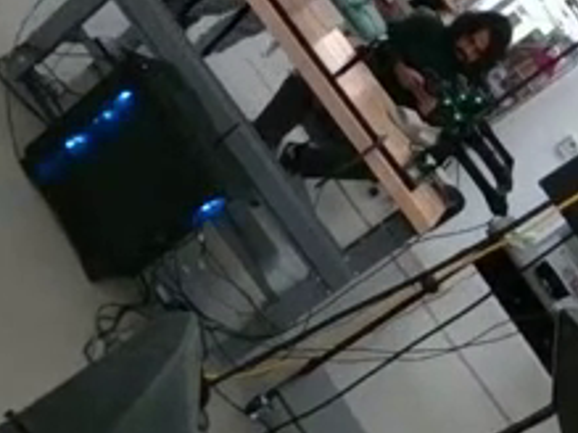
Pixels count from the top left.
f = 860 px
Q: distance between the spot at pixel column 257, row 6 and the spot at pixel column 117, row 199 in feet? The spot at pixel column 257, row 6 and the spot at pixel column 117, row 199 are 2.3 ft apart.
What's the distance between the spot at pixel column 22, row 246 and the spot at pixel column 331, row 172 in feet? The spot at pixel column 22, row 246 and the spot at pixel column 331, row 172 sit about 3.2 ft from each other.
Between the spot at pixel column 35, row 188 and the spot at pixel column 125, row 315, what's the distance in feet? Taking depth into account, the spot at pixel column 35, row 188 and the spot at pixel column 125, row 315 are 1.5 ft apart.
